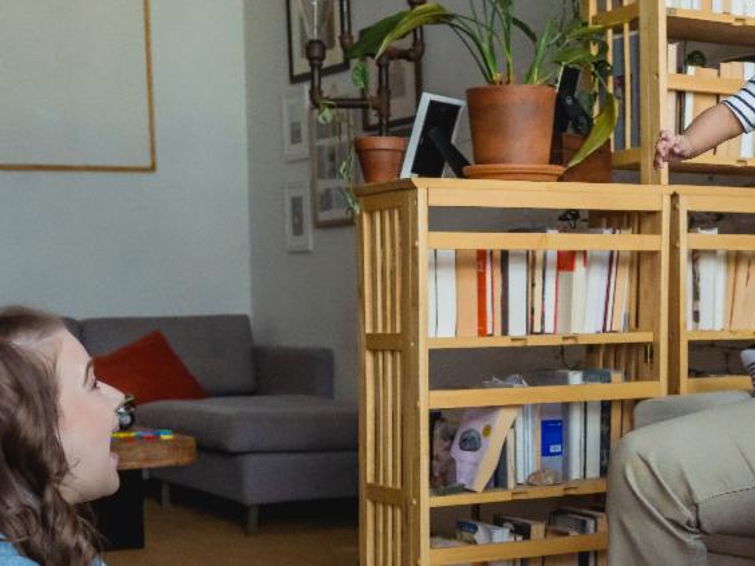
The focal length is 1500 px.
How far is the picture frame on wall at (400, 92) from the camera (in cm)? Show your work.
Edges: (403, 60), (401, 133)
Real span ≈ 26.8 cm
Apparent span = √((403 - 401)² + (133 - 60)²) = 73 px
Depth = focal length · real span / apparent span = 1500 · 26.8 / 73 = 550.7 cm
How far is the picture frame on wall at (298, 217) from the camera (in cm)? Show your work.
Edges: (297, 182), (299, 253)
Real span ≈ 31.5 cm
Apparent span = √((299 - 297)² + (253 - 182)²) = 71 px
Depth = focal length · real span / apparent span = 1500 · 31.5 / 71 = 665.5 cm
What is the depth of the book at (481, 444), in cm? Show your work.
Edges: (499, 407), (465, 490)
Real span ≈ 19.2 cm
Apparent span = √((499 - 465)² + (490 - 407)²) = 90 px
Depth = focal length · real span / apparent span = 1500 · 19.2 / 90 = 320.0 cm
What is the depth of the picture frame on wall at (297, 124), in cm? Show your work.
Edges: (295, 89), (295, 160)
Real span ≈ 31.8 cm
Apparent span = 160 - 89 = 71 px
Depth = focal length · real span / apparent span = 1500 · 31.8 / 71 = 671.8 cm
